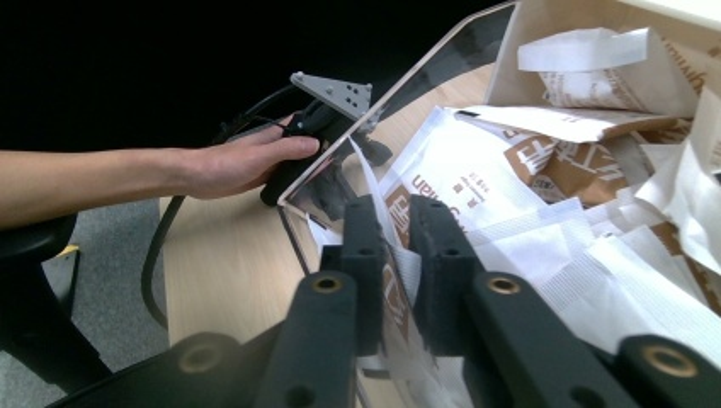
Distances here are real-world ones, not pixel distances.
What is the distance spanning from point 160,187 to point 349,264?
323 mm

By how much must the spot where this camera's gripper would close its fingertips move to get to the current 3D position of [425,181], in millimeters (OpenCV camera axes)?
(15, -15, 23)

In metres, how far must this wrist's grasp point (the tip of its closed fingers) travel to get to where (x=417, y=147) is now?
0.043

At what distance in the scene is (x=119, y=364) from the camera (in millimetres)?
1073

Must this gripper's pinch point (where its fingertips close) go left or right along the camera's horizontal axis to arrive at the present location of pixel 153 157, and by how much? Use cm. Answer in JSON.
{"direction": "left", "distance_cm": 19.7}

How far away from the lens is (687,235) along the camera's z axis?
0.275 ft

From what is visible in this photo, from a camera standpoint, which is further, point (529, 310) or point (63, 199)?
point (63, 199)

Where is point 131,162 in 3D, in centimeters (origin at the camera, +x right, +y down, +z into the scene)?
(-20.6, -3.7, 33.3)

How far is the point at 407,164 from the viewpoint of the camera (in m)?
0.143

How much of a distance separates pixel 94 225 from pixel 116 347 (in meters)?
0.609

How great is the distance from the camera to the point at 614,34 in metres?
0.108

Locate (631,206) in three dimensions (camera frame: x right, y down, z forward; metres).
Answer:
(0.077, 0.001, 0.103)

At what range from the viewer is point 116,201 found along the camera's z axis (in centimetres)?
34.6

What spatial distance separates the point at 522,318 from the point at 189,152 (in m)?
0.344

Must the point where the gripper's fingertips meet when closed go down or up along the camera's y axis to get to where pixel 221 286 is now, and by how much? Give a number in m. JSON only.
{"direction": "down", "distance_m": 0.075}

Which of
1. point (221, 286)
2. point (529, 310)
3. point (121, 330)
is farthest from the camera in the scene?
point (121, 330)

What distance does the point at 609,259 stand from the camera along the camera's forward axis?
84mm

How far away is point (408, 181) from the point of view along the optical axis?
0.141 metres

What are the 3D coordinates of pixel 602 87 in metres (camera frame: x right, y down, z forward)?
(0.078, -0.037, 0.117)

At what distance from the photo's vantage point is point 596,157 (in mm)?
113

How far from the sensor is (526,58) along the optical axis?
136 millimetres

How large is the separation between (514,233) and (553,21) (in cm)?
7.8

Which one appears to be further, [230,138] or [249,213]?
[249,213]

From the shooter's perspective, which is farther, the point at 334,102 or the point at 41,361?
the point at 41,361

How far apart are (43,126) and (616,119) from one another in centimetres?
49.3

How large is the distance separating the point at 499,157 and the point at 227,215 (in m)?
0.367

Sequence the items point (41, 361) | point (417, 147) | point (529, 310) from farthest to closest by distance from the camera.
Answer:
1. point (41, 361)
2. point (417, 147)
3. point (529, 310)
